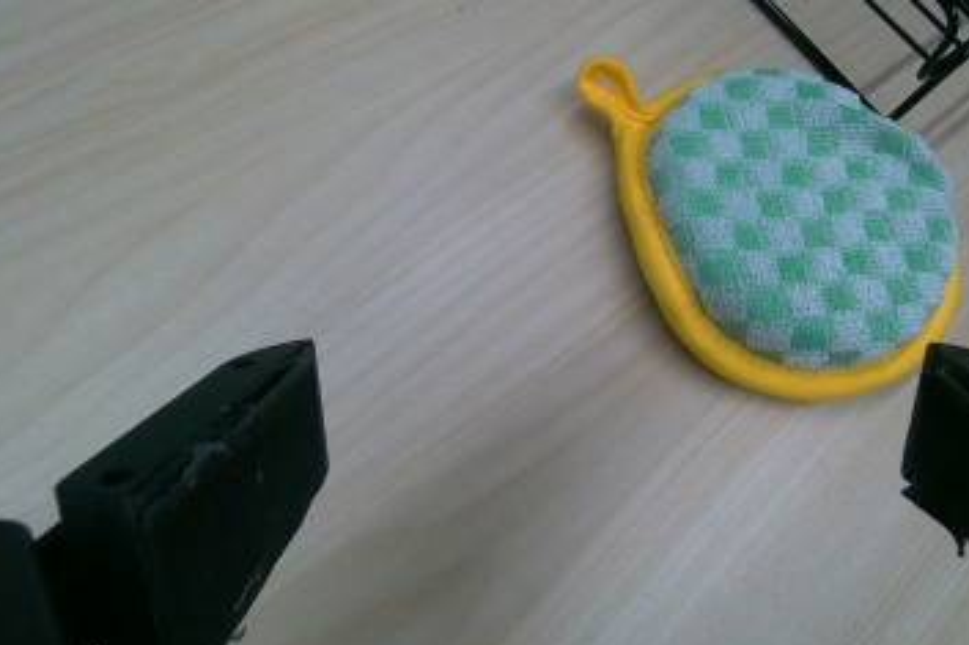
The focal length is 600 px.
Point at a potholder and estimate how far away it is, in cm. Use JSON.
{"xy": [789, 190], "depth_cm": 19.1}
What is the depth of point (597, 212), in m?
0.207
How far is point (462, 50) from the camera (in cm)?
21.9
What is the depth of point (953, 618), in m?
0.183
